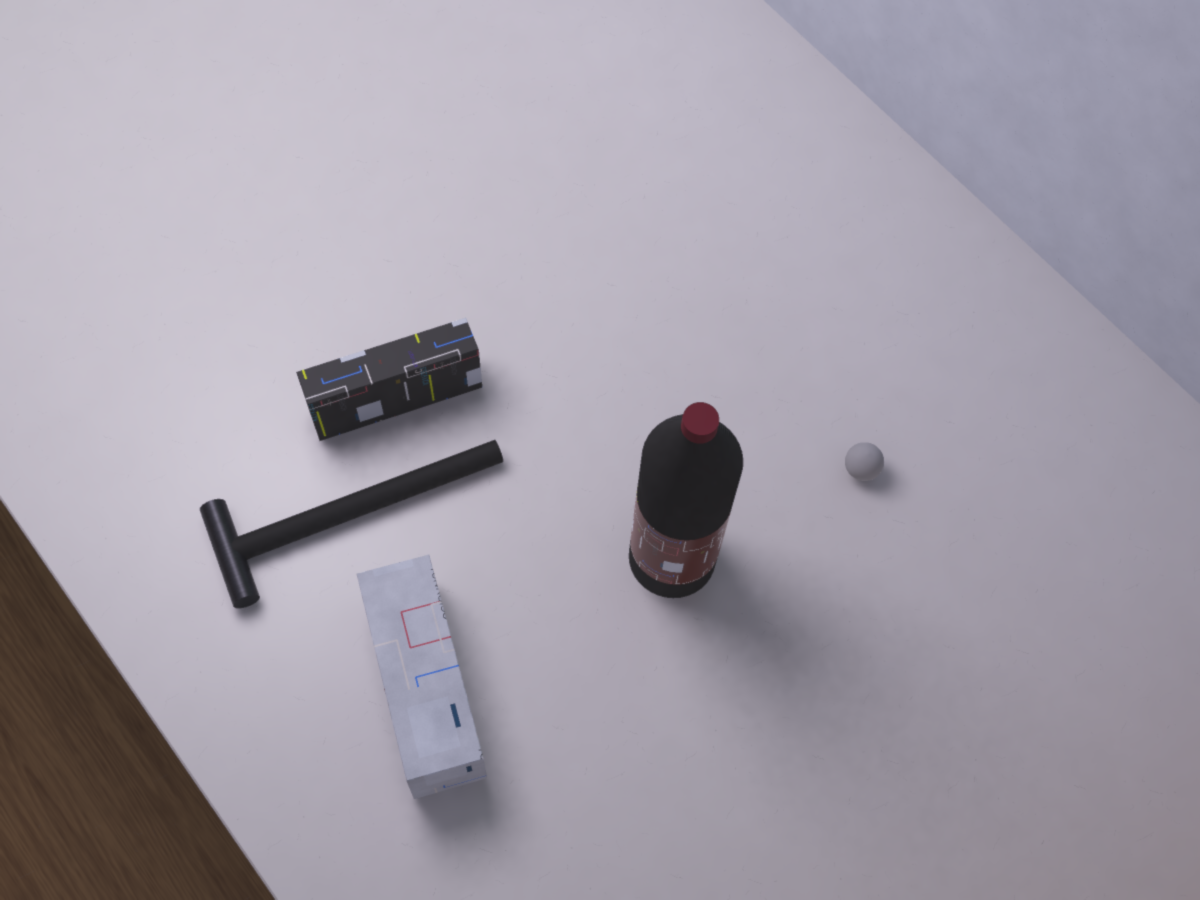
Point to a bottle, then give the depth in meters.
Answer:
(683, 501), 1.219 meters

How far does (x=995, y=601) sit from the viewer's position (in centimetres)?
144.0

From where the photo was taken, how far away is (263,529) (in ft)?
4.672

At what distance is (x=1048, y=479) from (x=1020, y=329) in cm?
17.9

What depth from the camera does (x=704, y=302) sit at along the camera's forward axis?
1.578 m

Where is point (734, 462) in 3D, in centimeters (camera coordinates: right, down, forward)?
(11.4, 1.1, 122.2)

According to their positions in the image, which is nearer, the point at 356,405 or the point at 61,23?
the point at 356,405

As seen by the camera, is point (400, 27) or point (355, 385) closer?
point (355, 385)

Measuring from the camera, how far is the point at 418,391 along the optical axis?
147.9cm

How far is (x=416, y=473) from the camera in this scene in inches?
57.22

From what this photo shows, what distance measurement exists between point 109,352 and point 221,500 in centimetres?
22.9

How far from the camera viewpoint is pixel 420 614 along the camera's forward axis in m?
1.336

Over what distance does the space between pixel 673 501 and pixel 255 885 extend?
1.224 meters

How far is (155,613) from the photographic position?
140.9cm

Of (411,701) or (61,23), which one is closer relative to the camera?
(411,701)

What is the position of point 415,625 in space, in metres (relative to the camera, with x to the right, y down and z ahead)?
(-0.170, 0.162, 1.332)

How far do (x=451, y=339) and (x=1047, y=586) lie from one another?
0.648 metres

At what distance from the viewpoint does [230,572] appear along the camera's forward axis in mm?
1402
